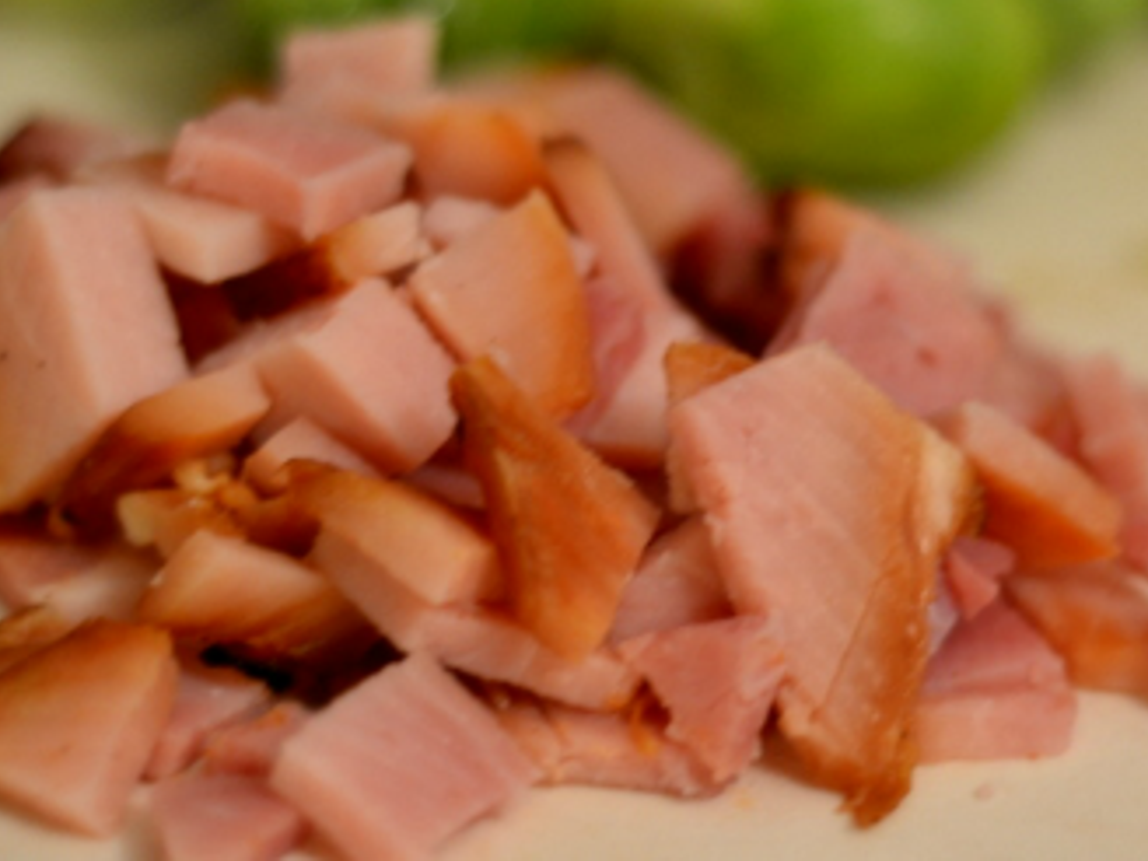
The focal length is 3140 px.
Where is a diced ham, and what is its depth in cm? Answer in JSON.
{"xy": [827, 551], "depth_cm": 18.0}
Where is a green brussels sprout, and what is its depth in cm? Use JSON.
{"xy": [817, 26], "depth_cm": 23.4}
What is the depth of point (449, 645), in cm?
17.8
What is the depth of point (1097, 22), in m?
0.257
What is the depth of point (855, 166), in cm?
23.9
